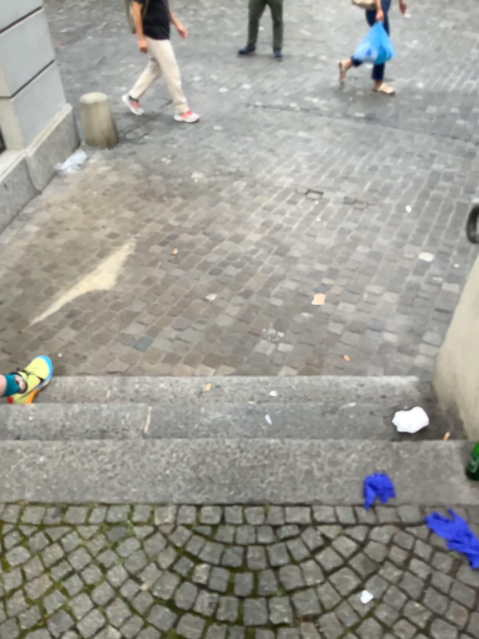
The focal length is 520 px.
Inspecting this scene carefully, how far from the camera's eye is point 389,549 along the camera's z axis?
4.83 feet

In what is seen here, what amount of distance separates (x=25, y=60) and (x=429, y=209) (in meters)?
3.35

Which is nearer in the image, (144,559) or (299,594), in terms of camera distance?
(299,594)

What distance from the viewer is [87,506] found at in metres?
1.62

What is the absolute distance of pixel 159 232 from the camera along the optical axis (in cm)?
378

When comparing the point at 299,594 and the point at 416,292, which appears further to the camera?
the point at 416,292

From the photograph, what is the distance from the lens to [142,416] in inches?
83.2

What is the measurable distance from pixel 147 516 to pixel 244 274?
1976 mm

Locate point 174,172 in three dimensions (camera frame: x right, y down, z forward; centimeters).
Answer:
(-57, -124, 463)

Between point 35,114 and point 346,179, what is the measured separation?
261 cm

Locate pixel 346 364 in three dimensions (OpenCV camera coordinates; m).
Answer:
(0.55, 0.26, 2.64)

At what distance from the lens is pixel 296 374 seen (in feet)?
8.48

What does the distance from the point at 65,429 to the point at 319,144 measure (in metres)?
3.90

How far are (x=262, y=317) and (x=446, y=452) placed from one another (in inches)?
56.9

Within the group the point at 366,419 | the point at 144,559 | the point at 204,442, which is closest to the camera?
the point at 144,559

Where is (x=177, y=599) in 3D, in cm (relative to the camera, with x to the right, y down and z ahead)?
(-16, 76, 139)

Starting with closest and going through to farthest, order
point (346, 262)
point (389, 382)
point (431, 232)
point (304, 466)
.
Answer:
point (304, 466) → point (389, 382) → point (346, 262) → point (431, 232)

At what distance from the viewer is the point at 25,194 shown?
409 cm

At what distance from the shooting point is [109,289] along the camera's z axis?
10.6 feet

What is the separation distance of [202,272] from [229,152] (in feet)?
6.57

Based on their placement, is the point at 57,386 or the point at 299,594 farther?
the point at 57,386

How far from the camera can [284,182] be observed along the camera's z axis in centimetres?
439

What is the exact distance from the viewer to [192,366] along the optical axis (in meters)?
2.68
